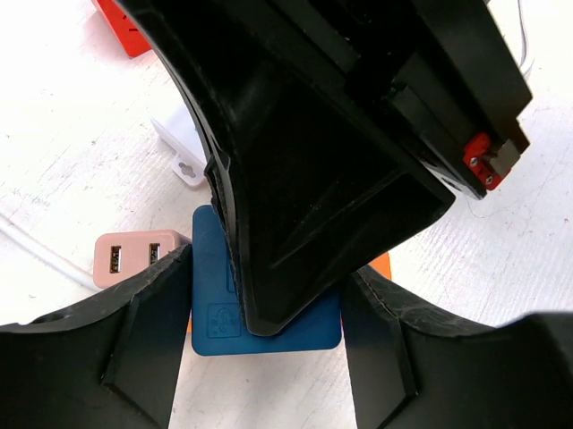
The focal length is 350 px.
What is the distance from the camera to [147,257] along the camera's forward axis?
0.515 ft

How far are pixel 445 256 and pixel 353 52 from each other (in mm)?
209

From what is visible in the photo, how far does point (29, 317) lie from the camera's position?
0.726 ft

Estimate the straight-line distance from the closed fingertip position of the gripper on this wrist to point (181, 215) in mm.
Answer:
112

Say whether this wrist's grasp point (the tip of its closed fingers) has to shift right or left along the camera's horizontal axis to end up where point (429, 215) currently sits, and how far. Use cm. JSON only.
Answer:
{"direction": "right", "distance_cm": 4.7}

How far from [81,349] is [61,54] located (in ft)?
0.955

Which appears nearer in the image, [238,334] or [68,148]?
[238,334]

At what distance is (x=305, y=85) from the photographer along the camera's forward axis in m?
0.067

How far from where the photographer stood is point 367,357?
0.097 meters

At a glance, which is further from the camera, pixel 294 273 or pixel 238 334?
pixel 238 334

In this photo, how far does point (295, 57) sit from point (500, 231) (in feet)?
0.789

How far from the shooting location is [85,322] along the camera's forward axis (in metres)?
0.072

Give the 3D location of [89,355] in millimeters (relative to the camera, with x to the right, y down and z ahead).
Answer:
(-36, 26, 66)

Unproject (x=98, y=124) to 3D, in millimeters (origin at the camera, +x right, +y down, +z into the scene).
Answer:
(-133, -69, 257)

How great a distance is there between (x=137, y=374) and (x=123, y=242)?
85mm

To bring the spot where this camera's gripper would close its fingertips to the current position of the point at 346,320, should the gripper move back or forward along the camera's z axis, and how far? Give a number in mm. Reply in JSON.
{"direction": "back", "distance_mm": 22}

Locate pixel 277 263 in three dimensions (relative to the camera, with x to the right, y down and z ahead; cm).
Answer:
(-0.1, 1.3, 10.2)

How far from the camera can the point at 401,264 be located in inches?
9.29

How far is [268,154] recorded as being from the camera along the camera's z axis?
0.080 m

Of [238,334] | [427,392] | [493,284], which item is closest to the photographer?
[427,392]

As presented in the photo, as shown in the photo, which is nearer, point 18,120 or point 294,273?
point 294,273

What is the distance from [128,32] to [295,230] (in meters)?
0.235

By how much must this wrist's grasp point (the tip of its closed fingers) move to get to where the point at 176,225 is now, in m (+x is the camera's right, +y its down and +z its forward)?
(-0.065, -0.011, 0.090)

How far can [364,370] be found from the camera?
101 mm

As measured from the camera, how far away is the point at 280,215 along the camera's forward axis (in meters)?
0.093

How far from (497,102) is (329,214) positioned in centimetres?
4.6

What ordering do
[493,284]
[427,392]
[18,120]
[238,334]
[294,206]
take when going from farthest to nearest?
[18,120]
[493,284]
[238,334]
[294,206]
[427,392]
